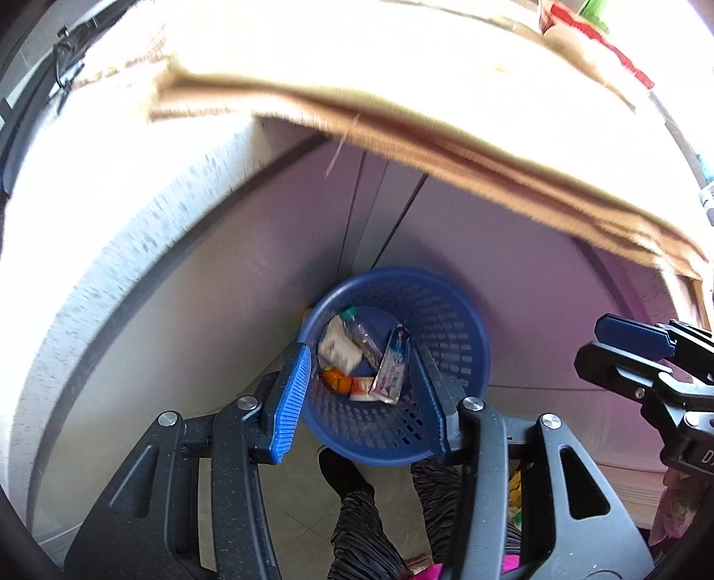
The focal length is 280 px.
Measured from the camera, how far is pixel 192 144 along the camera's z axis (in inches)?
2.73

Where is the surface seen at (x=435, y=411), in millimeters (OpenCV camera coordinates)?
(23, 39, 75)

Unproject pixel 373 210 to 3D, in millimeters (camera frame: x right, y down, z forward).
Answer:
(20, -93, 348)

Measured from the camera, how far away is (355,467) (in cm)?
62.2

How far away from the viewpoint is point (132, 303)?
0.328 ft

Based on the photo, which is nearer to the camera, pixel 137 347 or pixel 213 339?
pixel 137 347

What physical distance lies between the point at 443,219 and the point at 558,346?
20.3 centimetres

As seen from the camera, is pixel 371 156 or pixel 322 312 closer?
pixel 371 156

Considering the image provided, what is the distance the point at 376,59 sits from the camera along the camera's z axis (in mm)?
82

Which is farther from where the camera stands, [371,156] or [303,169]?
[371,156]

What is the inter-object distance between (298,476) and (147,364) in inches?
24.90

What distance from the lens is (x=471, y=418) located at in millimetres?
68

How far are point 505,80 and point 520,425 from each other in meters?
0.15

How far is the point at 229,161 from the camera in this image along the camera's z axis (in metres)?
0.09

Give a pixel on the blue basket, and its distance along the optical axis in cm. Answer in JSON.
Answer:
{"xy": [451, 321], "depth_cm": 34.9}

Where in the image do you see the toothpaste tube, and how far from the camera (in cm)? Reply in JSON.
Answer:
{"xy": [393, 366], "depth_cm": 46.9}

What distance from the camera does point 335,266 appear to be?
410 mm

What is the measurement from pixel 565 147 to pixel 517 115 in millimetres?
30

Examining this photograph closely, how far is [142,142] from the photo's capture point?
2.65 inches

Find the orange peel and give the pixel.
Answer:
(337, 379)
